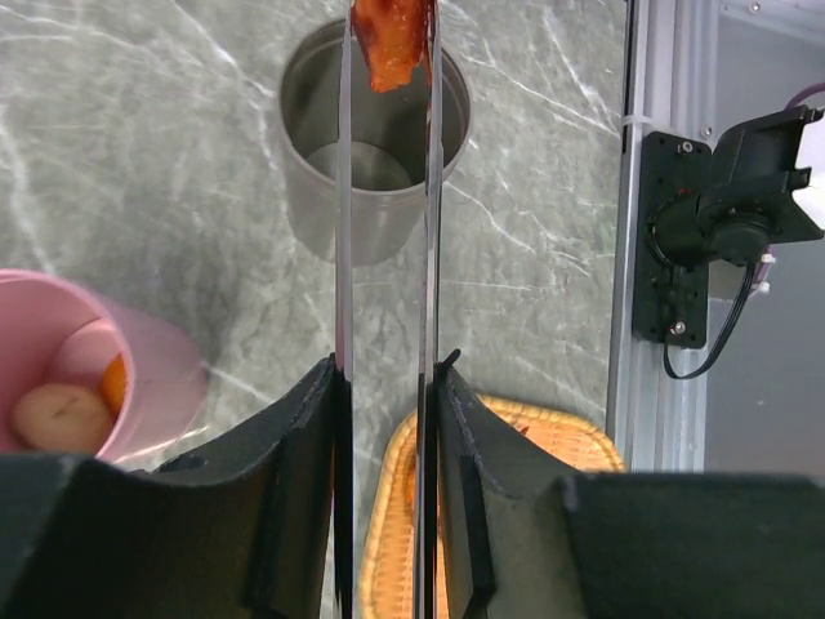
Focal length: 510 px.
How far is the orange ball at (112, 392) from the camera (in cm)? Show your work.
Physical size ≈ 3.8 cm
Edge pixels: (112, 360), (112, 417)
Size in the image = 417 - 360 = 57 px
Distance = focal length × physical size / size in the image = 510 × 3.8 / 57 = 34.0 cm
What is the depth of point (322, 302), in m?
0.398
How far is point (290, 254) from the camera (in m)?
0.398
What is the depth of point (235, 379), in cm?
37.7
